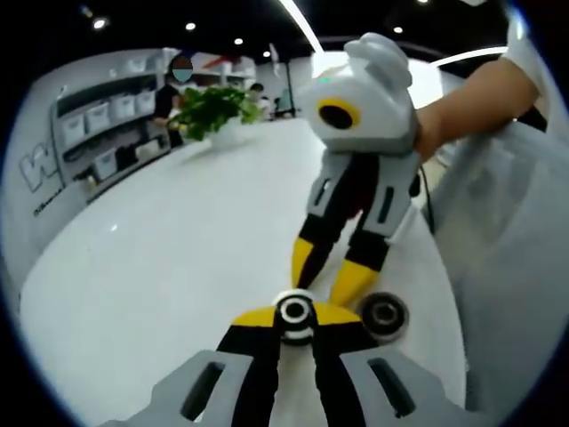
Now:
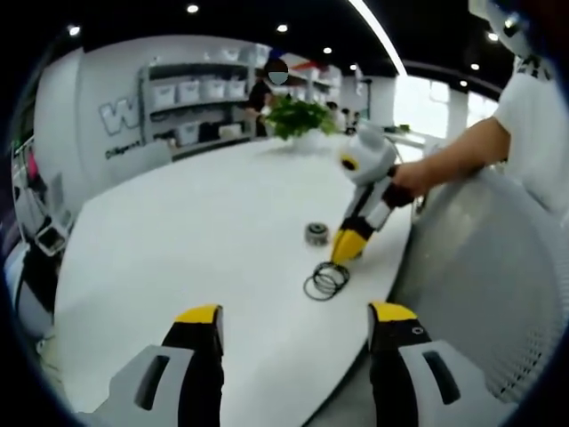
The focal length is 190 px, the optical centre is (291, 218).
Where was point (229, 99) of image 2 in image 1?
[141, 114]
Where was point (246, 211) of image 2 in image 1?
[153, 281]
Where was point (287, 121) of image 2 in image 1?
[200, 116]
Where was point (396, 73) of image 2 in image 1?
[312, 51]
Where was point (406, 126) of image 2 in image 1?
hidden
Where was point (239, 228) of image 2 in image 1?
[149, 328]
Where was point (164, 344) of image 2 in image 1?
on the gripper
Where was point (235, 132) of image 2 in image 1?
[152, 149]
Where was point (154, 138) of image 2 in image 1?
[74, 180]
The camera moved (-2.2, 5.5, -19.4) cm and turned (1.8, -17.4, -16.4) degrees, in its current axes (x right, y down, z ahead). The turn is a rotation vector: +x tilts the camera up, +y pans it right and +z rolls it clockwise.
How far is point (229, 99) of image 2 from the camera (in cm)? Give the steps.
In image 1: (141, 114)
Lens distortion: too large to triangulate
Estimated depth ~ 194.8 cm
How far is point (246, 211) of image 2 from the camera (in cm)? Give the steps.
In image 1: (153, 281)
Lens distortion: too large to triangulate
Estimated depth ~ 40.6 cm
